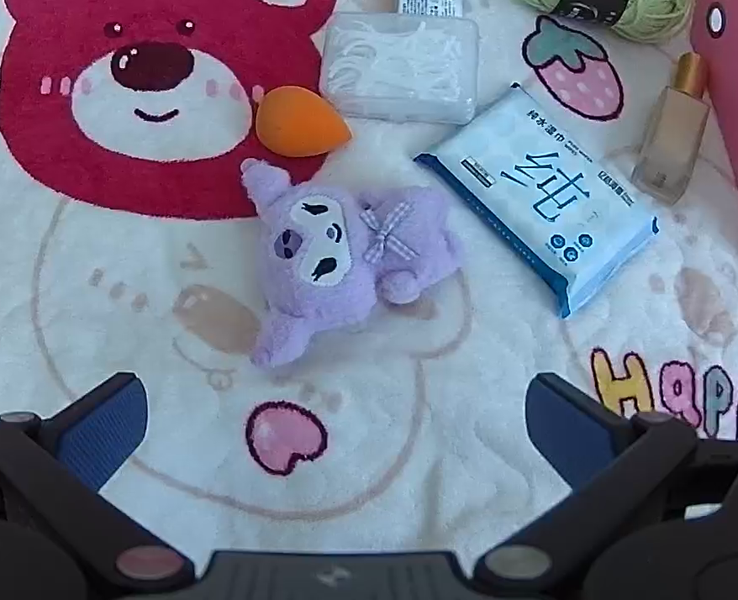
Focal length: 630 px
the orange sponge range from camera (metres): 0.328
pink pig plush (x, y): Can't see any pink pig plush
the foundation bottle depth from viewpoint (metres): 0.340
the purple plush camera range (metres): 0.297
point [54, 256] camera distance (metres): 0.316
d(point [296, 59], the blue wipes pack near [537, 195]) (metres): 0.167
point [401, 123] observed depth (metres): 0.358
